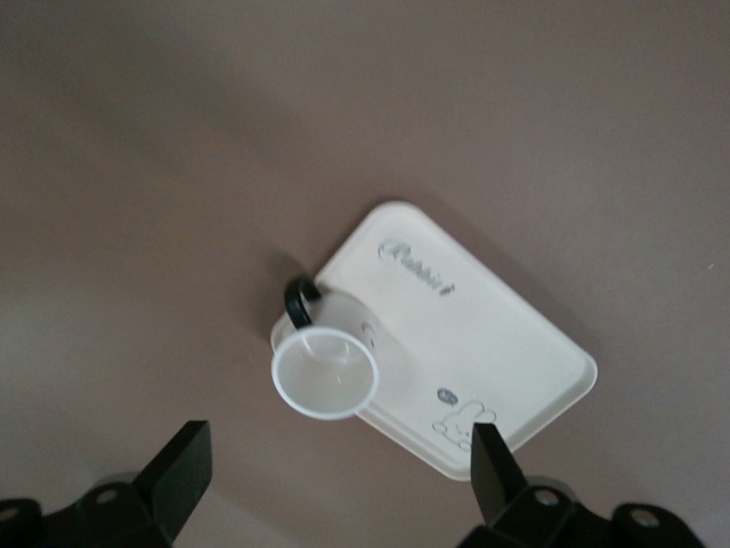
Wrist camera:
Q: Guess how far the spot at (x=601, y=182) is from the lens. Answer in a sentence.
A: Relative to the camera, the spot at (x=601, y=182) sits at a depth of 40.5 centimetres.
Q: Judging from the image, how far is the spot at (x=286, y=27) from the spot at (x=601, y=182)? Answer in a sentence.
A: The distance from the spot at (x=286, y=27) to the spot at (x=601, y=182) is 31.1 centimetres.
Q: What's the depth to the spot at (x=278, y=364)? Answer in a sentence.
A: As far as I can tell, the spot at (x=278, y=364) is 39.4 centimetres from the camera.
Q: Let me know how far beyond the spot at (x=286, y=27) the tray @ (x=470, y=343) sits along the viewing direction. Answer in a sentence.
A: Along the optical axis, the tray @ (x=470, y=343) is offset behind the spot at (x=286, y=27) by 10.1 centimetres.
